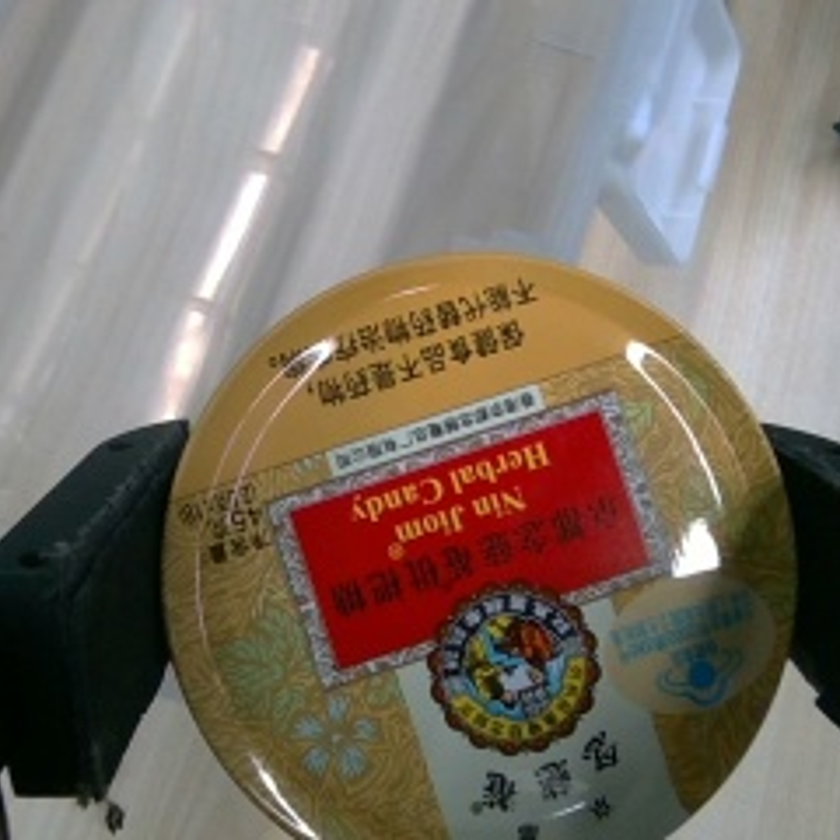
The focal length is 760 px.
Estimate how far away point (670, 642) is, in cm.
8.0
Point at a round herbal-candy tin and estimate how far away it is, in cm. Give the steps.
Position in the image: (477, 561)
Edge pixels: (166, 543), (792, 549)
Size in the image = √((792 - 166)² + (549 - 543)²) = 626 px
Physical size ≈ 6.7 cm
Depth = focal length · physical size / size in the image = 760 · 6.7 / 626 = 8.1 cm
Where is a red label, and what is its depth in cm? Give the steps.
Position in the image: (516, 512)
Edge pixels: (316, 590), (624, 487)
Size in the image = √((624 - 316)² + (590 - 487)²) = 325 px
Physical size ≈ 3.4 cm
Depth = focal length · physical size / size in the image = 760 · 3.4 / 325 = 8.0 cm
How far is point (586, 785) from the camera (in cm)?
7.9
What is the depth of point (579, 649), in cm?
8.0
